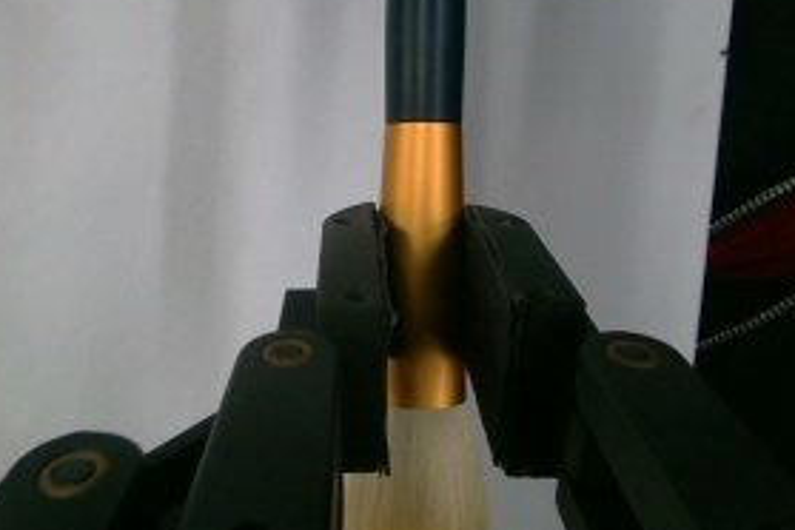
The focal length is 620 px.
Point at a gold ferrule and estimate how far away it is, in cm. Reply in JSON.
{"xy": [423, 166], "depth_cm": 8.4}
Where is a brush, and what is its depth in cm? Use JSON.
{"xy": [414, 505], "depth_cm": 8.9}
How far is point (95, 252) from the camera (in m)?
0.194
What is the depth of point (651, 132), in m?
0.198
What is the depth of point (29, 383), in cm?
19.7
